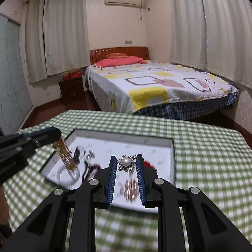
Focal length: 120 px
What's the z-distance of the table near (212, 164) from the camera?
Around 10.1 inches.
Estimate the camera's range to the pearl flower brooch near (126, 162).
It's about 4.6 inches away.
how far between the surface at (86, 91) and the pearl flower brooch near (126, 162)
About 100.1 inches.
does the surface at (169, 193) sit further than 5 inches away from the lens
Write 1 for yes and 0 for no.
0
